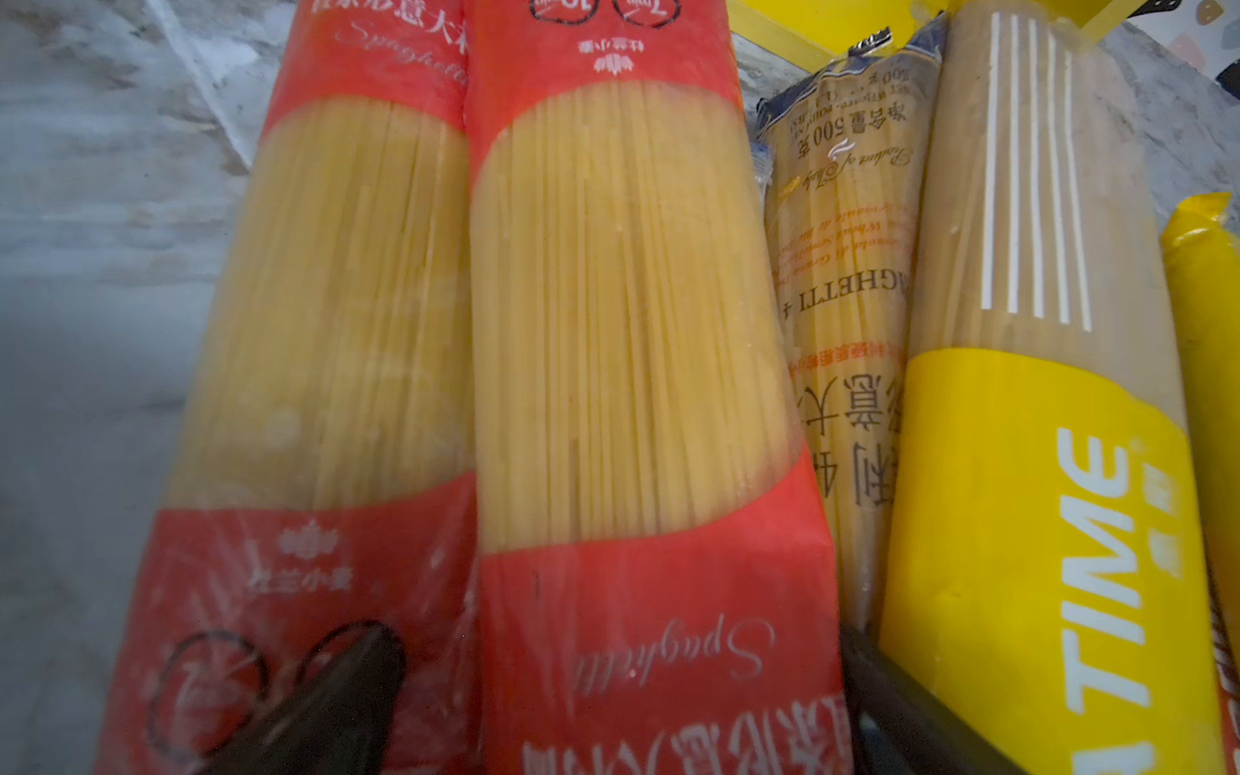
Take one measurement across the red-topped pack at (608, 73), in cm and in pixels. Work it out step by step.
True size ≈ 7.6 cm
Opposite edges: (469, 88), (735, 61)
Size in pixels = √((735 - 469)² + (88 - 61)²) = 267 px
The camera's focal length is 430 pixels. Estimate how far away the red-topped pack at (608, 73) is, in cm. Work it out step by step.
Depth = focal length · true size / size in pixels = 430 · 7.6 / 267 = 12.2 cm
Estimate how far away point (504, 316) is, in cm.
10.0
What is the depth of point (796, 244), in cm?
14.6
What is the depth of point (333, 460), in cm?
9.9
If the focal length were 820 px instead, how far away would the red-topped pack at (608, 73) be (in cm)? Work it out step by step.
Depth = focal length · true size / size in pixels = 820 · 7.6 / 267 = 23.3 cm
